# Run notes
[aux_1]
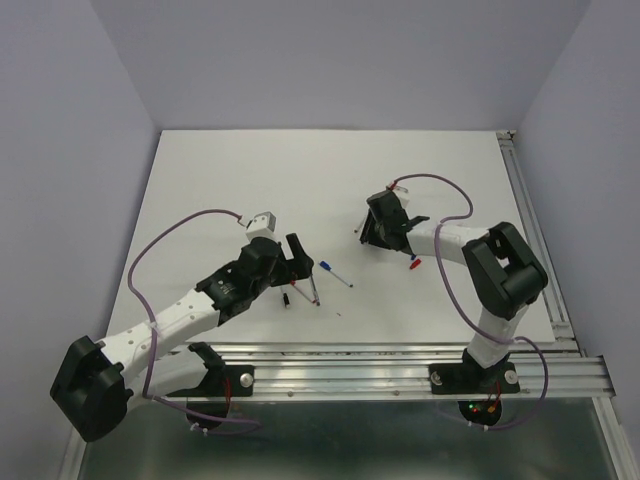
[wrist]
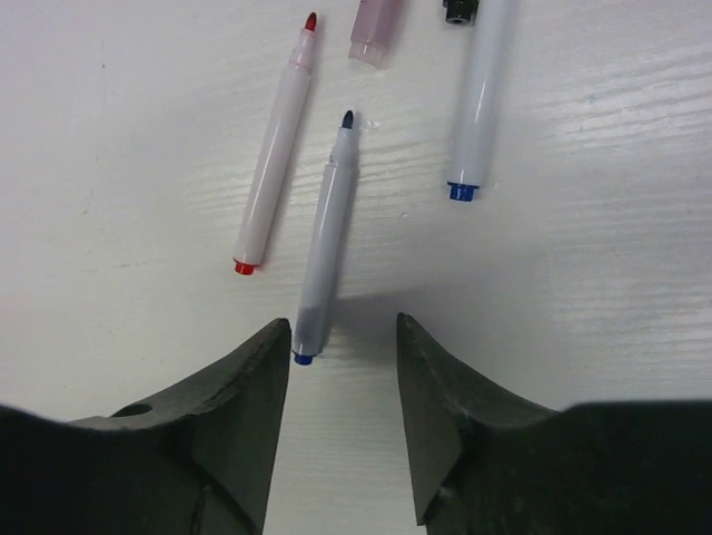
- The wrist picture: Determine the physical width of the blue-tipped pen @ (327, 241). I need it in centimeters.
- 1.0 cm
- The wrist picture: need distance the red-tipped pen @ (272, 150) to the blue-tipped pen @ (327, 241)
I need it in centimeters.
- 3.6 cm
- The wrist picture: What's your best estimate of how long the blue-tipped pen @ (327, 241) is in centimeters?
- 9.0 cm
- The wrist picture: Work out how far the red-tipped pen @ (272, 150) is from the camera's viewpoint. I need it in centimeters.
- 15.0 cm
